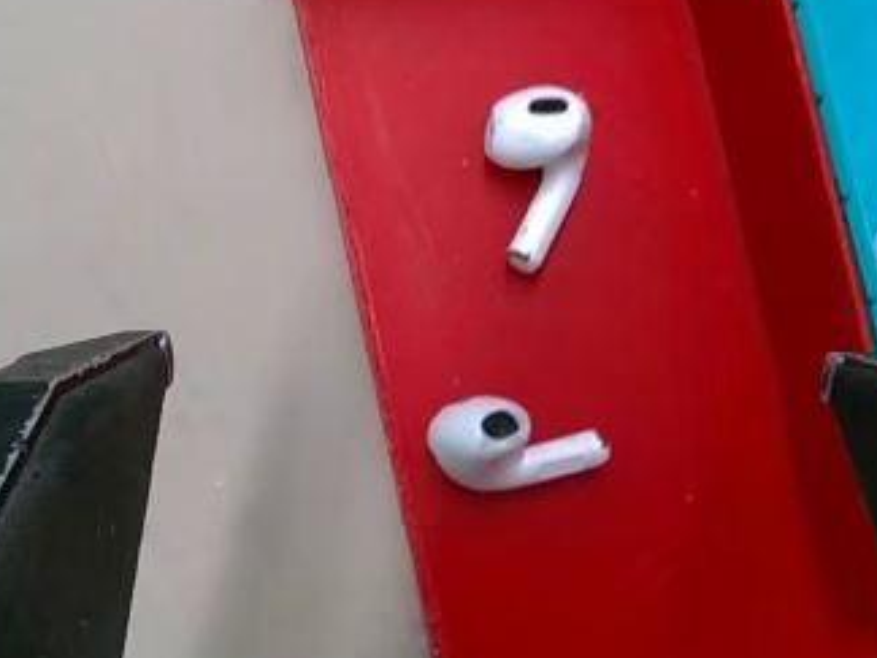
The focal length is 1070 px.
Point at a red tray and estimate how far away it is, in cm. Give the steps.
Position in the image: (678, 599)
Opposite edges: (365, 319), (841, 218)
Apparent size = sqrt((841 - 365)^2 + (319 - 218)^2) = 487 px
Real size: about 7.7 cm
Distance from the camera = focal length * real size / apparent size = 1070 * 7.7 / 487 = 16.9 cm
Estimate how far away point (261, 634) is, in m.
0.172
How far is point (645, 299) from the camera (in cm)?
18.4
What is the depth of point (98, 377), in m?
0.085
